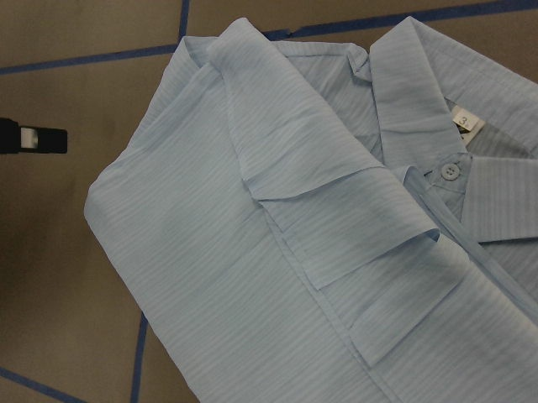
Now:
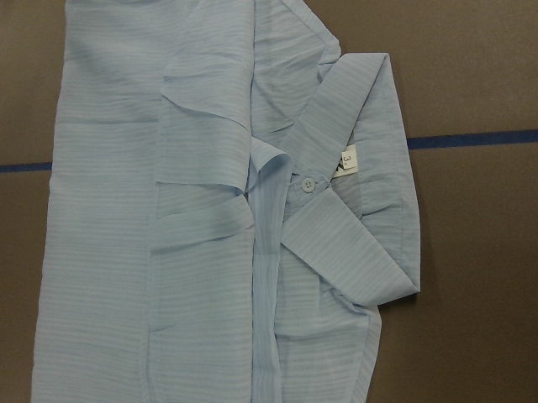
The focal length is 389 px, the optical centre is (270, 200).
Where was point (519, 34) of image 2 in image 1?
out of view
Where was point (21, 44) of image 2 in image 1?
out of view
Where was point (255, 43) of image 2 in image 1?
out of view
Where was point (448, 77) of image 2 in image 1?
out of view
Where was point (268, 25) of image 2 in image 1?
out of view
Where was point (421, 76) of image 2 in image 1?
out of view
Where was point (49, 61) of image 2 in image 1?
out of view
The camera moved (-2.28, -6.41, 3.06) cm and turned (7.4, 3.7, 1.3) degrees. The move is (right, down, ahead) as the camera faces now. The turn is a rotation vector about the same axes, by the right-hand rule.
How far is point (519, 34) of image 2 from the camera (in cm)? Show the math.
In image 1: out of view, so can't triangulate
Depth by eye ~ 30.2 cm
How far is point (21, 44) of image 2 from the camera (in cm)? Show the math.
In image 1: out of view, so can't triangulate
Depth by eye ~ 52.6 cm
